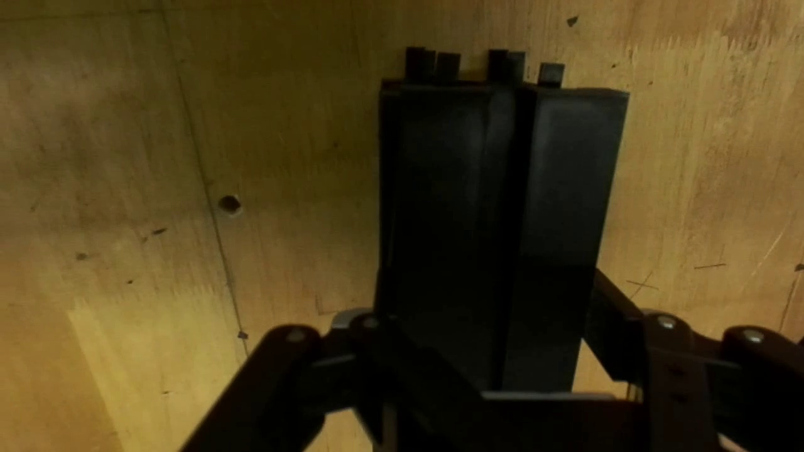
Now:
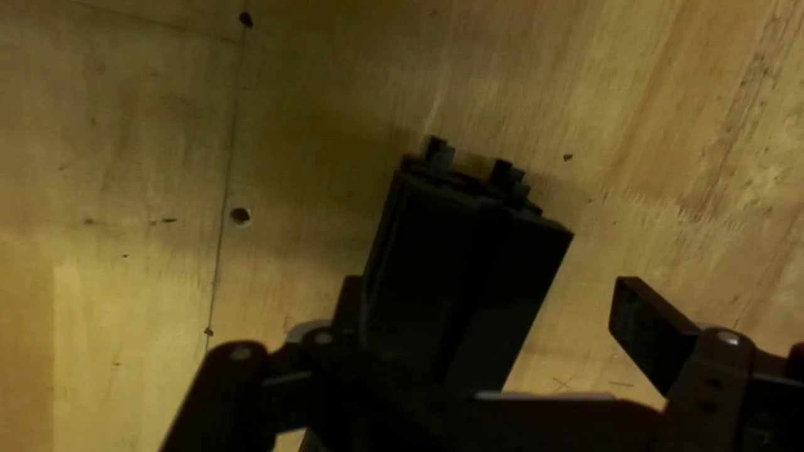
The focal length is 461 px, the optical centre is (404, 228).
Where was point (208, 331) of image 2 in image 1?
[242, 335]
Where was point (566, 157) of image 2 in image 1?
[571, 21]
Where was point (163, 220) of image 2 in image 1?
[153, 232]
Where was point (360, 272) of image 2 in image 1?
[377, 227]
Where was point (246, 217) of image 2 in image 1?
[236, 204]
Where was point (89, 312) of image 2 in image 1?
[119, 348]
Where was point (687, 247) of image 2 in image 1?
[749, 86]
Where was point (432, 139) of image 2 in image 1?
[407, 51]
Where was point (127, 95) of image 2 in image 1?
[65, 108]
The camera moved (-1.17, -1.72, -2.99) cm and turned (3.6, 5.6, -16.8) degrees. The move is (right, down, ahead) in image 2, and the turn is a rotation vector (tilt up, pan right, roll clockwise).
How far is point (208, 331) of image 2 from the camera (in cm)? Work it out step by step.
Match in image 1: (242, 335)
Lens distortion: small
Without the rotation = (242, 335) rotated by (-3.6, -5.6, 16.8) degrees = (157, 309)
Disparity in x = 157 - 208 = -51 px
Pixels from centre = 157 - 404 = -247 px
Depth = (focal length · move right - pixels from centre · move ahead) / disparity = (461 · (-1.17) - (-247) · (-2.99)) / (-51) = (-539.37 - 738.53) / (-51) = -1277.9 / (-51) = 25.1 cm
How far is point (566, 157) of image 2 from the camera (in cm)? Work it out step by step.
Match in image 1: (571, 21)
Lens distortion: small
Without the rotation = (571, 21) rotated by (-3.6, -5.6, 16.8) degrees = (564, 108)
Disparity in y = 108 - 157 = -49 px
Pixels from centre = 108 - 228 = -120 px
Depth = (focal length · move down - pixels from centre · move ahead) / disparity = (461 · (-1.72) - (-120) · (-2.99)) / (-49) = (-792.92 - 358.8) / (-49) = -1151.72 / (-49) = 23.5 cm
